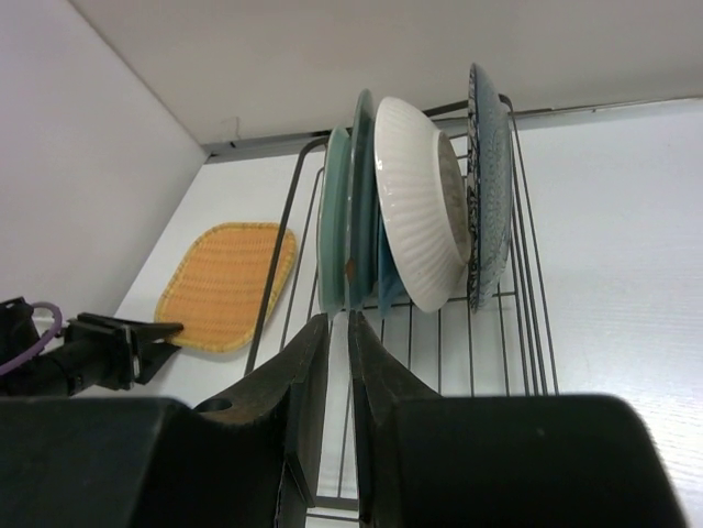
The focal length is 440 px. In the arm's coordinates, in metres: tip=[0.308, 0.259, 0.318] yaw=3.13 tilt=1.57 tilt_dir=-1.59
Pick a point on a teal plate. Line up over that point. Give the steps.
Teal plate: pixel (333, 202)
Spot straight below the gripper: (487, 497)
Gap right in the picture ≈ -0.054 m
Gap up in the picture ≈ 0.189 m
Picture right, in the arm's axes = (cos(yaw), sin(yaw)) = (cos(3.13), sin(3.13)) = (-1.000, 0.012)
Picture up, in the arm's axes = (-sin(yaw), cos(yaw)) = (-0.012, -1.000)
Move = gap right × picture right + gap up × picture up = -0.054 × (-1.000, 0.012) + 0.189 × (-0.012, -1.000) = (0.052, -0.190) m
Goal = tip + move = (0.308, 0.259) + (0.052, -0.190) = (0.360, 0.069) m
Length of the move = √(0.052² + (-0.190)²) = 0.197 m
Lined up before the move (within 0.02 m)? 0.197 ≥ 0.02, so no
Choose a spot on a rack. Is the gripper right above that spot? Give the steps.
Rack: pixel (494, 351)
Spot straight below the gripper: (487, 497)
Gap right in the picture ≈ 0.034 m
Gap up in the picture ≈ 0.123 m
Picture right, in the arm's axes = (cos(yaw), sin(yaw)) = (cos(3.13), sin(3.13)) = (-1.000, 0.012)
Picture up, in the arm's axes = (-sin(yaw), cos(yaw)) = (-0.012, -1.000)
Move = gap right × picture right + gap up × picture up = 0.034 × (-1.000, 0.012) + 0.123 × (-0.012, -1.000) = (-0.035, -0.123) m
Goal = tip + move = (0.308, 0.259) + (-0.035, -0.123) = (0.273, 0.136) m
Length of the move = √((-0.035)² + (-0.123)²) = 0.128 m
Lined up (within 0.02 m)? 0.128 ≥ 0.02, so no
